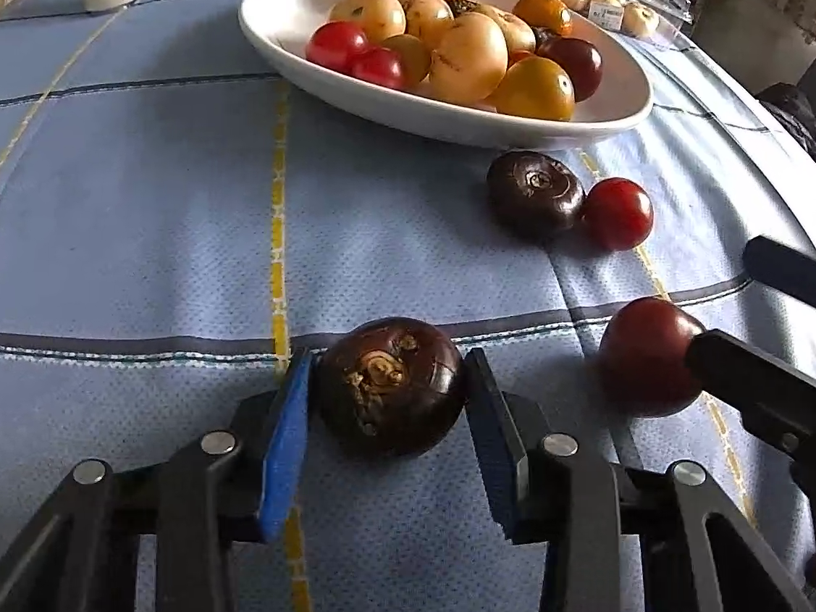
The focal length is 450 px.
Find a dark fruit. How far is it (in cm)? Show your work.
Location: (390, 382)
Opposite edges: (316, 401), (462, 375)
Span in the image = √((462 − 316)² + (401 − 375)²) = 148 px
True span ≈ 3.8 cm
Depth = focal length × true span ÷ span in the image = 450 × 3.8 ÷ 148 = 11.6 cm
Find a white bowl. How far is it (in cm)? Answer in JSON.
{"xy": [289, 3], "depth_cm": 26.2}
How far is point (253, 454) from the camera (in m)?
0.075
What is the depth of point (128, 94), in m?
0.208
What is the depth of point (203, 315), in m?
0.135
